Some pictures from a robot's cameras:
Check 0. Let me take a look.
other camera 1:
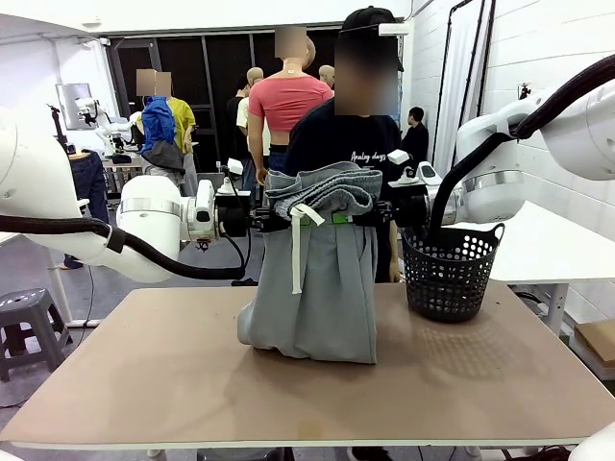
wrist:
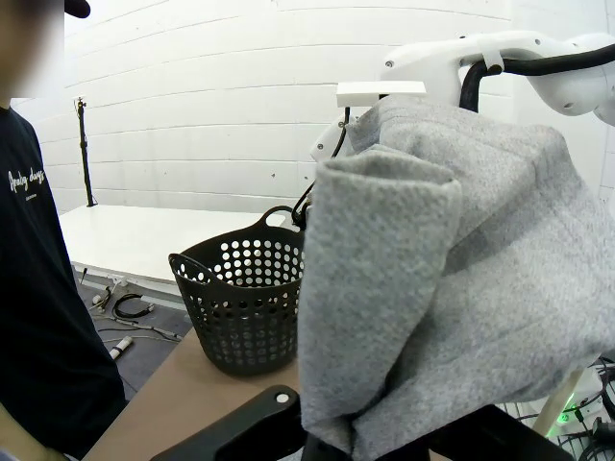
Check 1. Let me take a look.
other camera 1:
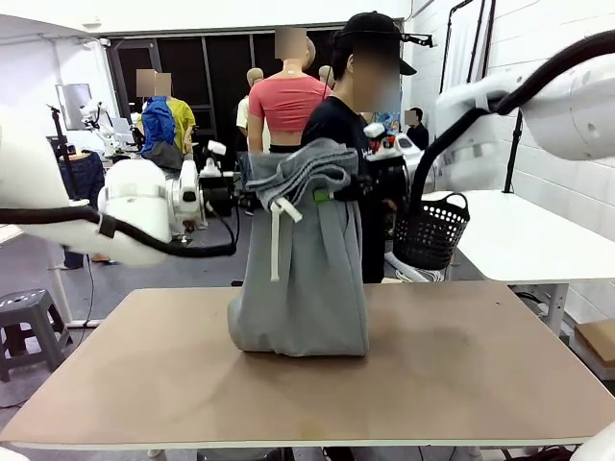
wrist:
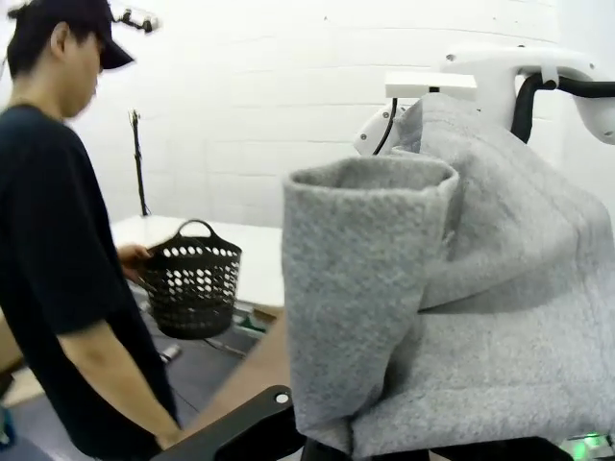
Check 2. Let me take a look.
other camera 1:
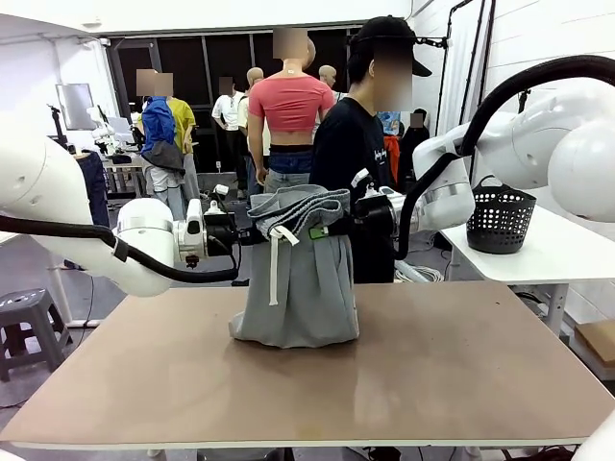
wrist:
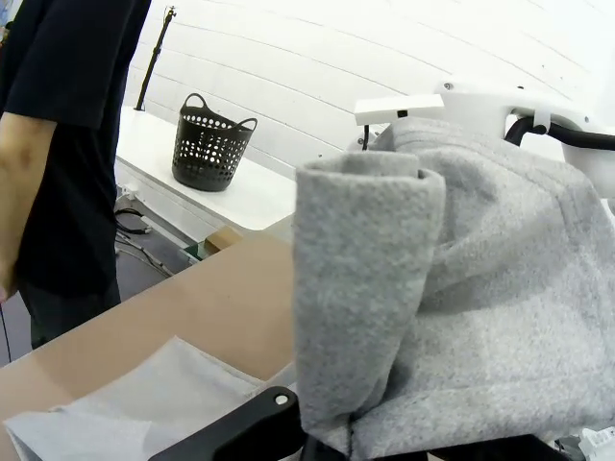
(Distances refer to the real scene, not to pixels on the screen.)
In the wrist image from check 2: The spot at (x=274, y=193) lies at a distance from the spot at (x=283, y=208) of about 0.11 metres.
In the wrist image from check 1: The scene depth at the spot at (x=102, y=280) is 0.40 metres.
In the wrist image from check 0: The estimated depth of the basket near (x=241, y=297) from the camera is 0.49 metres.
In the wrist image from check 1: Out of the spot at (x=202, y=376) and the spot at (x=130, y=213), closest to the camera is the spot at (x=202, y=376).
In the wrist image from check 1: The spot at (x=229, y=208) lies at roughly 2.05 metres from the camera.
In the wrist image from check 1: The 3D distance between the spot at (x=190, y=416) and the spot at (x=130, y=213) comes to 1.56 metres.
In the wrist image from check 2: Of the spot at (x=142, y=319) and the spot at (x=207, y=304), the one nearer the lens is the spot at (x=142, y=319).
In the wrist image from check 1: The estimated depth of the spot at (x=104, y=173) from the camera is 2.37 metres.
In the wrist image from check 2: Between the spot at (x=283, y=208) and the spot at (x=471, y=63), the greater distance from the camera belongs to the spot at (x=471, y=63).
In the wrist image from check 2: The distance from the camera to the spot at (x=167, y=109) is 2.01 metres.
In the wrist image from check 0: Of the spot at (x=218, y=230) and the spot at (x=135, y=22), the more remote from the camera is the spot at (x=135, y=22).
